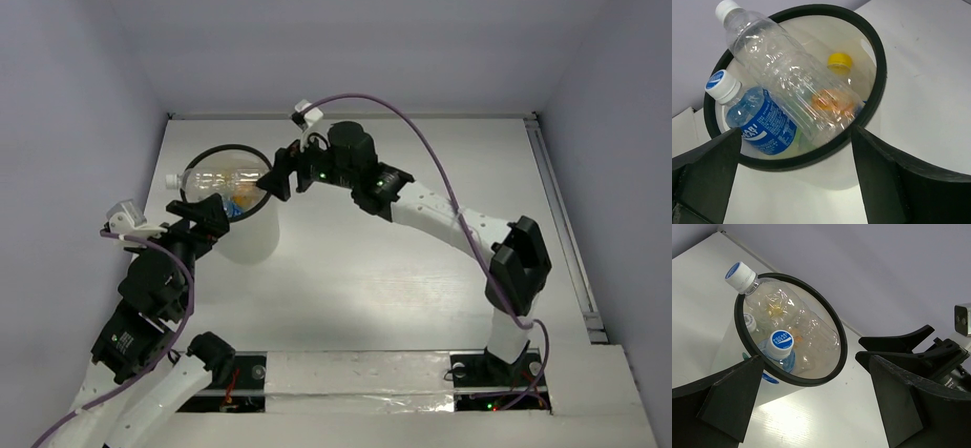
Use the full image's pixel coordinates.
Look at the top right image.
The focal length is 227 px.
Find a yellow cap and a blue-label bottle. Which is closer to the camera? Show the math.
Yellow cap: at (839, 61), depth ≈ 29.5 cm
Blue-label bottle: at (763, 124), depth ≈ 23.9 cm
Compare the depths: 23.9 < 29.5
Answer: blue-label bottle
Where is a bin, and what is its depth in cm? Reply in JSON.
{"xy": [879, 87], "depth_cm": 18.6}
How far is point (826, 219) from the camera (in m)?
0.373
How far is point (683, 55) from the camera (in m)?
0.506
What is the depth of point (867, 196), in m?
0.116
